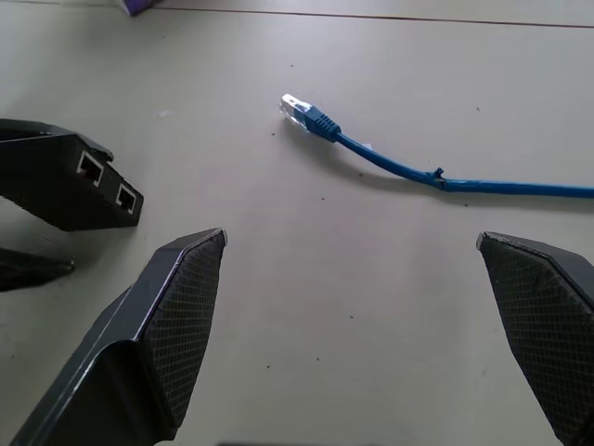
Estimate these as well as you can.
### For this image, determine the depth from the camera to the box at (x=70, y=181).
That's 15.0 cm.

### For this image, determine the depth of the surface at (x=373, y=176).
That's 18.2 cm.

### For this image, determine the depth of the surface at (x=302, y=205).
That's 18.0 cm.

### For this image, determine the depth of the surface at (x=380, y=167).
That's 18.4 cm.

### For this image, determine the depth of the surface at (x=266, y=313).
That's 15.2 cm.

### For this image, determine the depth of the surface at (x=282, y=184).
That's 18.9 cm.

